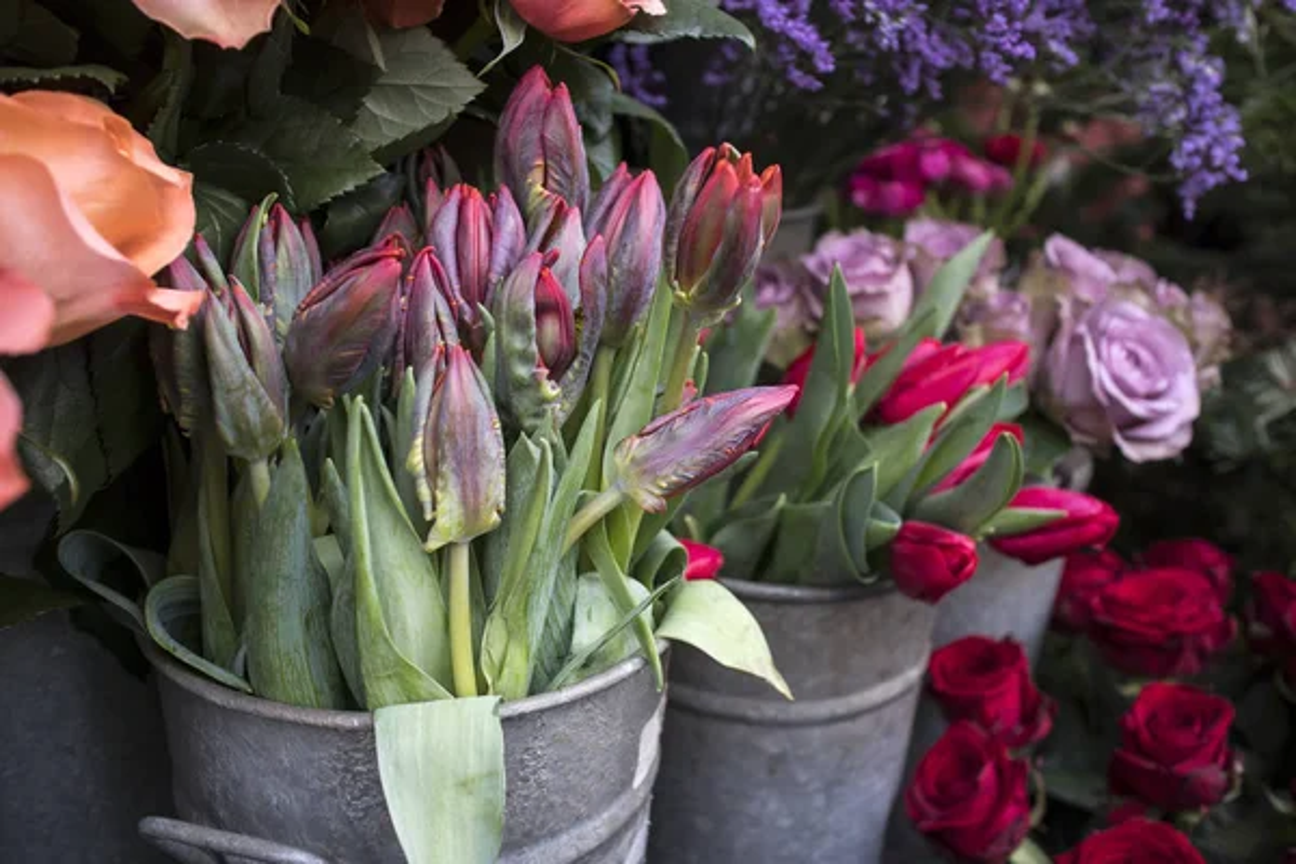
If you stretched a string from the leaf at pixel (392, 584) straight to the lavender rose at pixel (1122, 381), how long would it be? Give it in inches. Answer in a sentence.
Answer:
From the leaf at pixel (392, 584) to the lavender rose at pixel (1122, 381) it is 20.6 inches.
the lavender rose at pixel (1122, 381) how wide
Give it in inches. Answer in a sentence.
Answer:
The real-world width of the lavender rose at pixel (1122, 381) is close to 2.9 inches.
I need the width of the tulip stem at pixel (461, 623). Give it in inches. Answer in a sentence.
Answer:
The true width of the tulip stem at pixel (461, 623) is 0.3 inches.
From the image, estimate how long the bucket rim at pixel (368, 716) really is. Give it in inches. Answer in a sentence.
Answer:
Measured along its longest side, the bucket rim at pixel (368, 716) is about 6.1 inches.
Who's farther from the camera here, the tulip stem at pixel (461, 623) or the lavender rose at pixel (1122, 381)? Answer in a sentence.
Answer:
Comparing how far the tulip stem at pixel (461, 623) and the lavender rose at pixel (1122, 381) are from the camera, the farther is the lavender rose.
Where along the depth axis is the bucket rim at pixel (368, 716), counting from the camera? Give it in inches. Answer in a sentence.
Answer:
The distance from the camera to the bucket rim at pixel (368, 716) is 24.9 inches.
